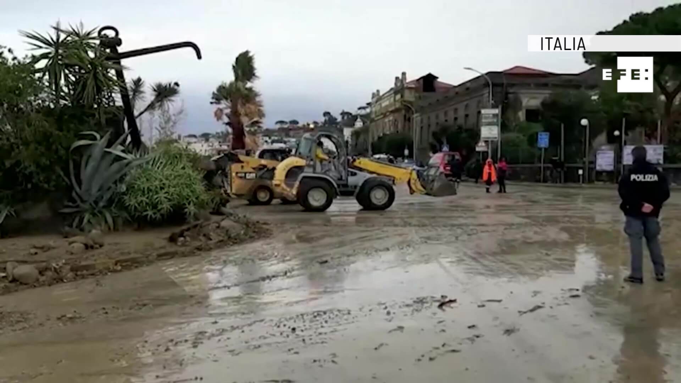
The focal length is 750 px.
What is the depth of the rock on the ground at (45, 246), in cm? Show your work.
Endpoints: (31, 247), (54, 242)
Physical size ~ 37.2 cm
Size in pixels = sqrt((54 - 31)**2 + (247 - 242)**2) = 24 px
Depth = focal length * physical size / size in pixels = 750 * 37.2 / 24 = 1162.5 cm
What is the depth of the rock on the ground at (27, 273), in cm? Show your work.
Endpoints: (11, 274), (39, 274)
Physical size ~ 35.9 cm
Size in pixels = 39 - 11 = 28 px
Depth = focal length * physical size / size in pixels = 750 * 35.9 / 28 = 961.6 cm
